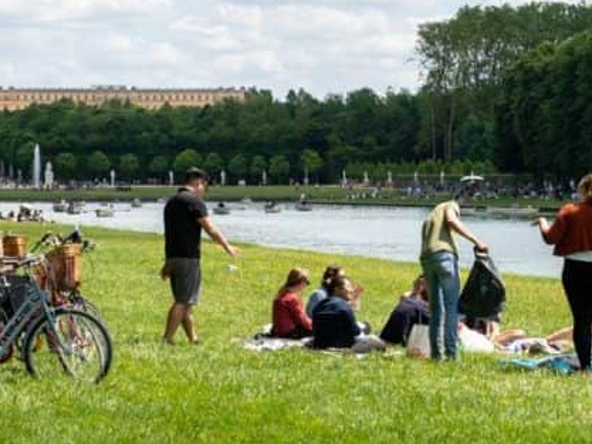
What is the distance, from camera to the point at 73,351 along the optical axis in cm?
1574

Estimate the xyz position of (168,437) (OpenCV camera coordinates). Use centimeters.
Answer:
(-99, 167, 1265)

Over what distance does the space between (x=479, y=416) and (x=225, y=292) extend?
19403 millimetres

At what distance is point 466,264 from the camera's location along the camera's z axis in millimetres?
63946

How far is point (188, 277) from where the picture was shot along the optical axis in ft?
62.6

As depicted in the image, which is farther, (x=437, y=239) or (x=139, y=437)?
(x=437, y=239)

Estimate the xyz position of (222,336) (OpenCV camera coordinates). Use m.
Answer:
(-1.01, 1.56, 22.15)

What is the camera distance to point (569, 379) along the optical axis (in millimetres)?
16480

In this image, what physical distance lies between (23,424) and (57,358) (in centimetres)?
272

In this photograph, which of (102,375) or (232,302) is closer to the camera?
(102,375)

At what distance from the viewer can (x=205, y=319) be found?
2526cm

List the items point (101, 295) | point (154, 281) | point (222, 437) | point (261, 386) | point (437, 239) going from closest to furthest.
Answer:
point (222, 437)
point (261, 386)
point (437, 239)
point (101, 295)
point (154, 281)

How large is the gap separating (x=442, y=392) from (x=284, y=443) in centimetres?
306

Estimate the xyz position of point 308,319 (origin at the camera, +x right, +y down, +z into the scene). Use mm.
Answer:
(163, 1264, 21062)

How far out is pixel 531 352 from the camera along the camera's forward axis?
66.0ft

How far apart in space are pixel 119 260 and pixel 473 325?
23.7 m

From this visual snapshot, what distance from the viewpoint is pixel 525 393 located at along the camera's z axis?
15.2m

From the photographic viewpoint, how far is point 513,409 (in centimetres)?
1410

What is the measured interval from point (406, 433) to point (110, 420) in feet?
8.08

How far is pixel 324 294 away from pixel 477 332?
2078 mm

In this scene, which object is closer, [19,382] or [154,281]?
[19,382]

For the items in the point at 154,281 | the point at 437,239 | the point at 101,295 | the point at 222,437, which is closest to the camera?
the point at 222,437

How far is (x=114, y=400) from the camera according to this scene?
14361 millimetres
